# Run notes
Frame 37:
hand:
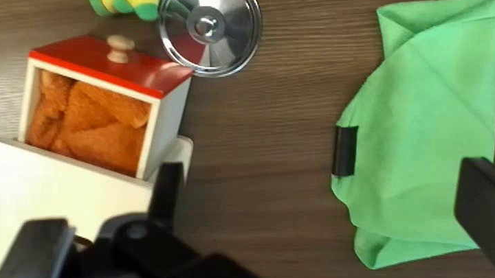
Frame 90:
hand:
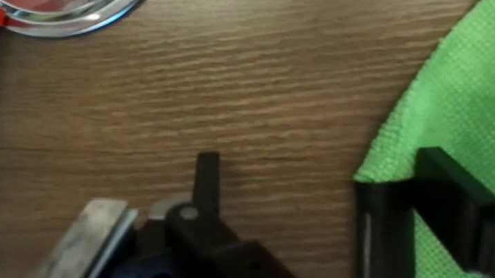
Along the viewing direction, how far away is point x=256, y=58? 0.177 m
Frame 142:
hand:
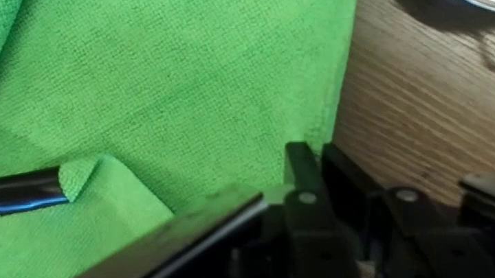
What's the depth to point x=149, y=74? 0.235 m
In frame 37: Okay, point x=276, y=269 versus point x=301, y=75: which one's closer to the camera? point x=301, y=75
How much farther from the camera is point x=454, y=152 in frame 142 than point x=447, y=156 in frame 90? 0.077 m
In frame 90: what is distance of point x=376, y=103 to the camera 0.174 m
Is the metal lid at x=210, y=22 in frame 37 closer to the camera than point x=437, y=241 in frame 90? no
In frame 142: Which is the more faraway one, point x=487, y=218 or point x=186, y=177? point x=186, y=177
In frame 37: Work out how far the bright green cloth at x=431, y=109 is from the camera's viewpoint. 0.430 m
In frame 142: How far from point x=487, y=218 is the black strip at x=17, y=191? 0.196 m
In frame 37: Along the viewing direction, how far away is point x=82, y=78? 0.399 m
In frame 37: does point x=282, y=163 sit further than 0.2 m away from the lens yes
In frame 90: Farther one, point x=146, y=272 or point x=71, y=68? point x=71, y=68
